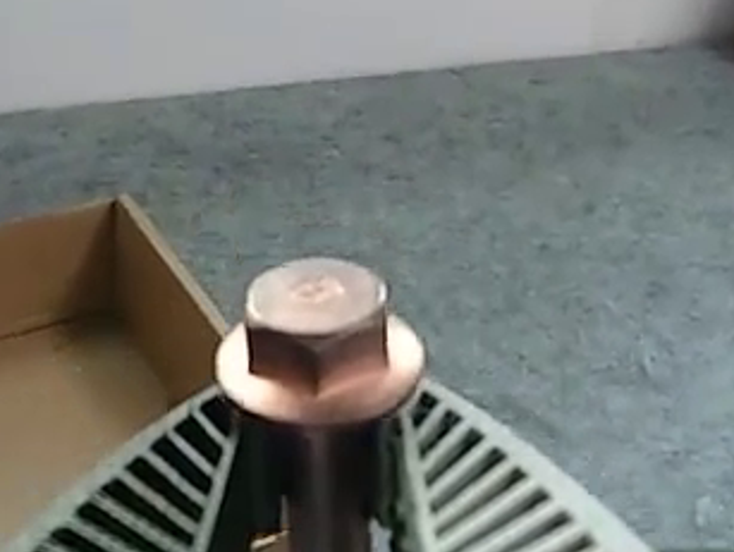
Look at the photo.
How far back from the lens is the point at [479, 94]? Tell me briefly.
About 0.588 m.
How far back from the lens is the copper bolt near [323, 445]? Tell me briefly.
0.115 m.
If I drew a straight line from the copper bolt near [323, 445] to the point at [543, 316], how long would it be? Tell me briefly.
Best guess: 0.326 m.
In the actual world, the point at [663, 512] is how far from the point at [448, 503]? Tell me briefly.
It's about 0.274 m.
